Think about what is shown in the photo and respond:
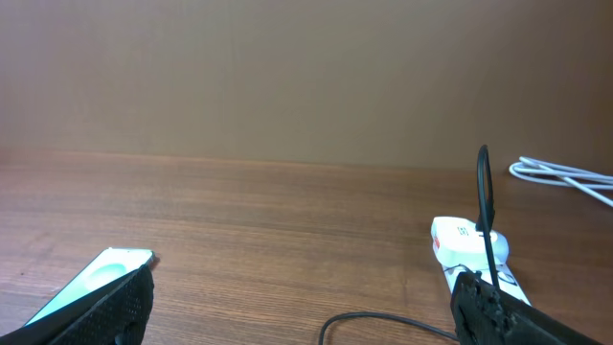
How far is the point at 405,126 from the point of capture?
59.6cm

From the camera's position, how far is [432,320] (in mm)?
303

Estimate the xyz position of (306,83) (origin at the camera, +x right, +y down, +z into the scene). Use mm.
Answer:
(5, -165, 585)

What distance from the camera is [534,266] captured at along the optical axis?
370mm

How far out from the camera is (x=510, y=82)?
0.540 metres

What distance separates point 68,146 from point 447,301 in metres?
0.821

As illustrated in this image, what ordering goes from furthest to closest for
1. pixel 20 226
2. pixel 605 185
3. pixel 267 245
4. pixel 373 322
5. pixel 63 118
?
pixel 63 118, pixel 605 185, pixel 20 226, pixel 267 245, pixel 373 322

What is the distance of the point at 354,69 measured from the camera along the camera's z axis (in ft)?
1.847

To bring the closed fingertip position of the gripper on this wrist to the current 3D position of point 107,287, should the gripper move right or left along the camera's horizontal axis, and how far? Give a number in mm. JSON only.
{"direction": "left", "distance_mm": 49}

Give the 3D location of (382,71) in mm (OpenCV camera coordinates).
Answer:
(143, -181, 559)

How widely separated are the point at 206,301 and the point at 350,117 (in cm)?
41.6

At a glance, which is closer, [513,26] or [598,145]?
[513,26]

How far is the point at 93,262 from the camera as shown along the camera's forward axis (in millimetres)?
371

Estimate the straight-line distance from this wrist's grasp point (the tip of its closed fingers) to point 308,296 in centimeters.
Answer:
25.5

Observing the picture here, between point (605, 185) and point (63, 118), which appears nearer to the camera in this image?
point (605, 185)

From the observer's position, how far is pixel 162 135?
0.671 m

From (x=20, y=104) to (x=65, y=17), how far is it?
0.805 ft

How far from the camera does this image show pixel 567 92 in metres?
0.535

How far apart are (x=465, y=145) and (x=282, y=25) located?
16.18 inches

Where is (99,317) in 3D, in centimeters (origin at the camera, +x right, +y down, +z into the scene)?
(-4.7, 3.3, 7.0)

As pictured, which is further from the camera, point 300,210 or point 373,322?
point 300,210

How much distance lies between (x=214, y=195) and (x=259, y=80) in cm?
23.6

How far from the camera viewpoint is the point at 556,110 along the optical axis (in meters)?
0.550

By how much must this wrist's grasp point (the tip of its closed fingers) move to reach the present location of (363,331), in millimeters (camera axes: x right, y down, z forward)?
(57, 116, 197)

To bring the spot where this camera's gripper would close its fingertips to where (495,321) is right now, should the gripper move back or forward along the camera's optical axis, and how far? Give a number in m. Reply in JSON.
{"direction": "back", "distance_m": 0.020}

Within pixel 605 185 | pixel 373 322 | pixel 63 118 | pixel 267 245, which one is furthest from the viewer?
pixel 63 118

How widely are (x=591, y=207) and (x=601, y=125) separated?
16.9 centimetres
